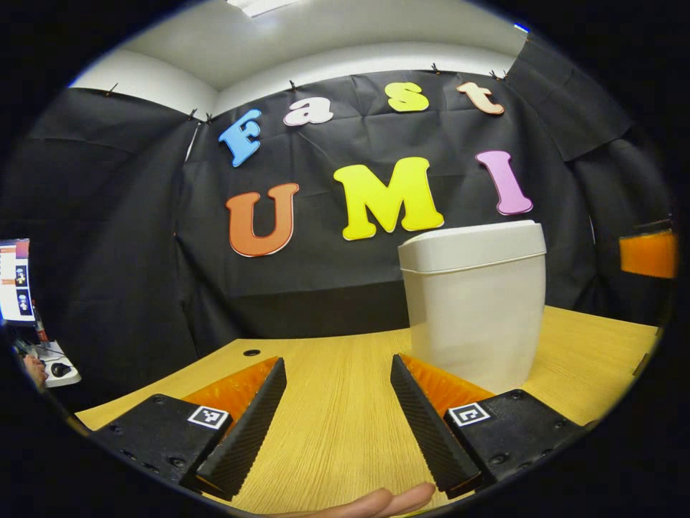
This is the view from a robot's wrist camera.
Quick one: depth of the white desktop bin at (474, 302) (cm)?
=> About 22.8 cm.
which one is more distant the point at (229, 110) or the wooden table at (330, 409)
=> The point at (229, 110) is further.
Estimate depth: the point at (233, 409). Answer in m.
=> Depth: 0.077 m.
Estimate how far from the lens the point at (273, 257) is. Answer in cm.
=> Looks like 74.1 cm.
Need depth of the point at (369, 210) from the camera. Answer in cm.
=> Depth: 72.7 cm.
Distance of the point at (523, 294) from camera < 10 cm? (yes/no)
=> no
